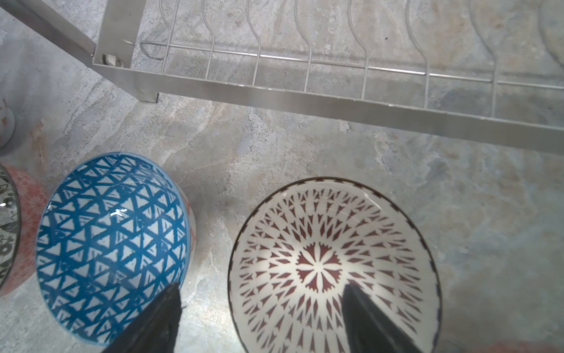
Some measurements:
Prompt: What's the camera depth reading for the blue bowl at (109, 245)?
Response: Approx. 179 mm.

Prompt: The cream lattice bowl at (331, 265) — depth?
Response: Approx. 174 mm.

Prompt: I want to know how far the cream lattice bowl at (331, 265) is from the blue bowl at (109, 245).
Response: Approx. 190 mm.

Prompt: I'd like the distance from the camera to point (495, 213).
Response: Approx. 179 mm.

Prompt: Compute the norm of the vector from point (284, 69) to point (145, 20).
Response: Approx. 163 mm.

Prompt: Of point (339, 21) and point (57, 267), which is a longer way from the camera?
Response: Point (339, 21).

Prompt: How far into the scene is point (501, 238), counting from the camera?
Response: Approx. 177 mm.

